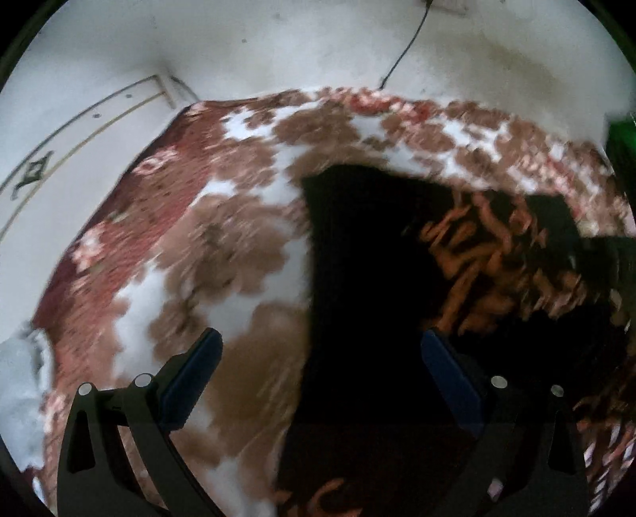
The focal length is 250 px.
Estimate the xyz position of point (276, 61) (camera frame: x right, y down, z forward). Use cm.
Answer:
(-14.5, -64.4, 57.0)

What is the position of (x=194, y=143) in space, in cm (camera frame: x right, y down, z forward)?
(-33.2, -31.2, 51.4)

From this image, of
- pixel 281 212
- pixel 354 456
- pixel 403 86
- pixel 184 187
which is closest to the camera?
pixel 354 456

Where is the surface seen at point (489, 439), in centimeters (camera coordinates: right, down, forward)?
(4.4, 4.6, 4.0)

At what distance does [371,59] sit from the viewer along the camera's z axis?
54.1 cm

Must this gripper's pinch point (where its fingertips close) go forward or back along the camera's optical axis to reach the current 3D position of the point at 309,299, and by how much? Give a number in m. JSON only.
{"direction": "forward", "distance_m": 0.130}

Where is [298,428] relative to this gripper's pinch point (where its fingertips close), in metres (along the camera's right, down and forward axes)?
(-0.019, 0.098, 0.035)

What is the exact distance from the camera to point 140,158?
1.600ft

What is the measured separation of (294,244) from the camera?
0.309m

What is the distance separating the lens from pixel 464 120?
0.557m

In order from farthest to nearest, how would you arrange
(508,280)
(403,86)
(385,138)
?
(403,86)
(385,138)
(508,280)

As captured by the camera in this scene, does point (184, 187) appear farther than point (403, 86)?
No

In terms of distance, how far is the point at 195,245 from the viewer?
313 millimetres

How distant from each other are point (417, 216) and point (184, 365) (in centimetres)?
27.4

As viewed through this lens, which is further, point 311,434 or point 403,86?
point 403,86

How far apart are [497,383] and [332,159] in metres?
0.452

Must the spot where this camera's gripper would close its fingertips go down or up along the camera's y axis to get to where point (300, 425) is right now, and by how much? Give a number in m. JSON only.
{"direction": "down", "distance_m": 0.096}

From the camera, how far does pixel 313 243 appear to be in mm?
284

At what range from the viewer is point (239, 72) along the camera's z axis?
597 millimetres

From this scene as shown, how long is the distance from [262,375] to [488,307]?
0.777ft

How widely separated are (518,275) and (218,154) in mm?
588

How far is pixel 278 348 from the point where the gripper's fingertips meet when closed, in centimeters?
11.7

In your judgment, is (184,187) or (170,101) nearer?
(184,187)

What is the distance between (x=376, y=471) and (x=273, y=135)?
0.624 metres

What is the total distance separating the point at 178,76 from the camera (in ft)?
1.911

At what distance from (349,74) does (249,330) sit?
30.08 inches

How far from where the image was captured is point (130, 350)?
8.32 inches
